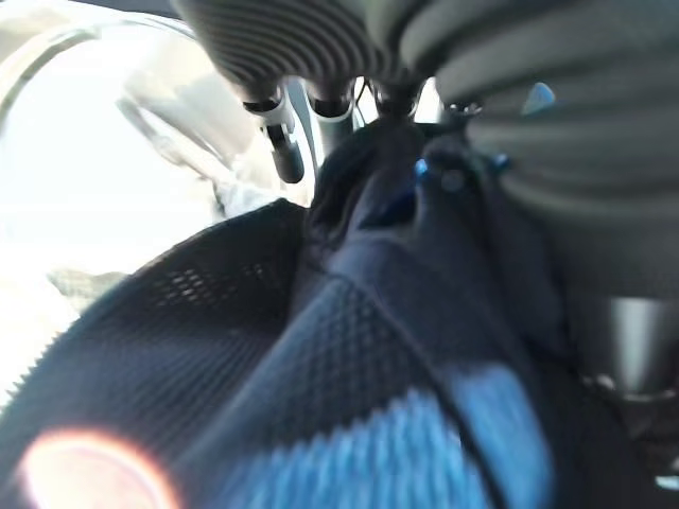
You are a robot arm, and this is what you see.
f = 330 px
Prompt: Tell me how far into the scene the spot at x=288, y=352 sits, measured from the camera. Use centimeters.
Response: approximately 5.6 centimeters

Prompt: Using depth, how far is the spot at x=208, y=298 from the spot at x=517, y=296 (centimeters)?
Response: approximately 6.4 centimeters

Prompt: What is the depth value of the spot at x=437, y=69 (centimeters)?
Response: approximately 5.7 centimeters

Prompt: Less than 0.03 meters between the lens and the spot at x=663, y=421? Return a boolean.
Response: false

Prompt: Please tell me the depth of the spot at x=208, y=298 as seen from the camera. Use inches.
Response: approximately 2.9 inches

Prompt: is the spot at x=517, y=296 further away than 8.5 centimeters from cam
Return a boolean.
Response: false

